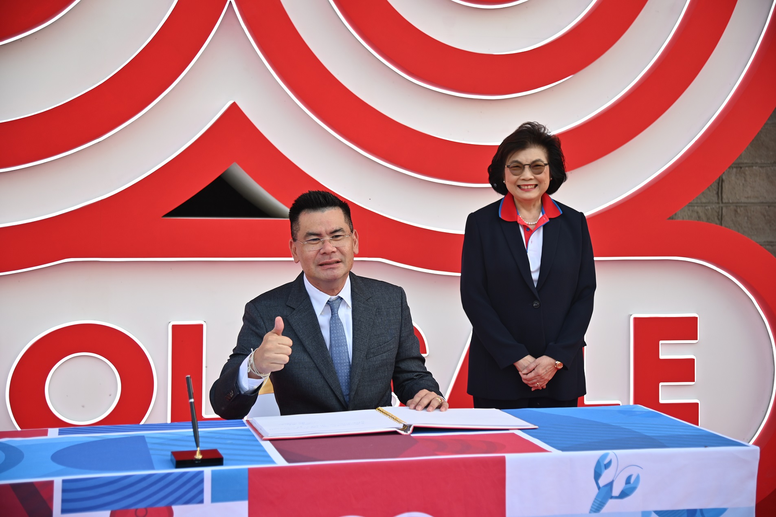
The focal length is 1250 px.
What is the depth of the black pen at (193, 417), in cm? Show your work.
Opposite edges: (189, 375), (198, 459)
Real span across the line of sight ~ 17.7 cm
Span in the image = sqrt((198 - 189)**2 + (459 - 375)**2) = 84 px
Distance from the camera = focal length * real span / span in the image = 1250 * 17.7 / 84 = 263.4 cm
